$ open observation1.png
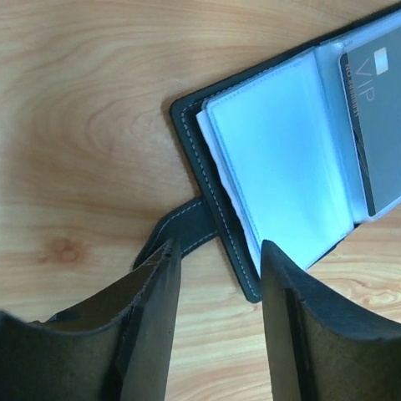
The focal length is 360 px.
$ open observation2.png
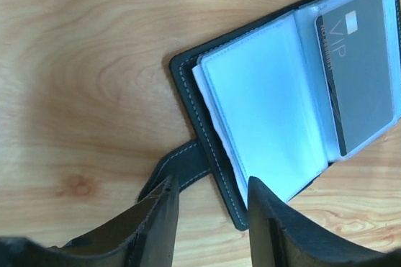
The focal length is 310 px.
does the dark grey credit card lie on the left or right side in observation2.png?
Right
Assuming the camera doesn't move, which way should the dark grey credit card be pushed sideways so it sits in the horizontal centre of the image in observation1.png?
Left
